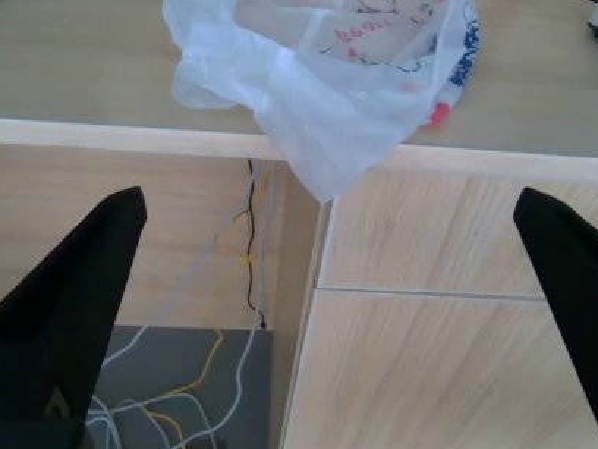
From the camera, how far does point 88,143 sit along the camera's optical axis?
0.958ft

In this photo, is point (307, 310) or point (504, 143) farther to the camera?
point (307, 310)

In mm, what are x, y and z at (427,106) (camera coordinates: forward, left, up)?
(301, -81, 74)

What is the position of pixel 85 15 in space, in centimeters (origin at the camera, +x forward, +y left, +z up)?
(40.7, 18.3, 17.9)

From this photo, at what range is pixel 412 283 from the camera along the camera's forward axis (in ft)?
1.30

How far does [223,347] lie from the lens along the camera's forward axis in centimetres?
118.9

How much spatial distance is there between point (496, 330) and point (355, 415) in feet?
0.69

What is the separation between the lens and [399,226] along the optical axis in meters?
0.35

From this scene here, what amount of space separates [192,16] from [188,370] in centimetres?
104.6

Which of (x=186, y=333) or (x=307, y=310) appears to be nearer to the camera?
(x=307, y=310)

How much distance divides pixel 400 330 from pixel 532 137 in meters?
0.21

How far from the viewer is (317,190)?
250 mm

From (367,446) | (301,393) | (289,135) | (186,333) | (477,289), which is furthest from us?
(186,333)

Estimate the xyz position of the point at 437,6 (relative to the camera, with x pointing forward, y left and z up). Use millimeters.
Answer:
(433, -126, 198)

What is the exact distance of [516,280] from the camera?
39.5 cm

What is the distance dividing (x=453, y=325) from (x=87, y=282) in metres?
0.40

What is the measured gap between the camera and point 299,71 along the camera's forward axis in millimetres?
230

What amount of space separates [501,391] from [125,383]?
892 mm

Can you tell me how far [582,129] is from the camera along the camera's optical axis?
33.5 centimetres

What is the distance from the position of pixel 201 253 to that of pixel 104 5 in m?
0.67

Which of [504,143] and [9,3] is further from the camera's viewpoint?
[9,3]

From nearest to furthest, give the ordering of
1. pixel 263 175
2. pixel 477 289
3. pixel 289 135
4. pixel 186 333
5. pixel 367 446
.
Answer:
pixel 289 135
pixel 477 289
pixel 367 446
pixel 263 175
pixel 186 333

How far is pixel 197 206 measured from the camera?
945 millimetres
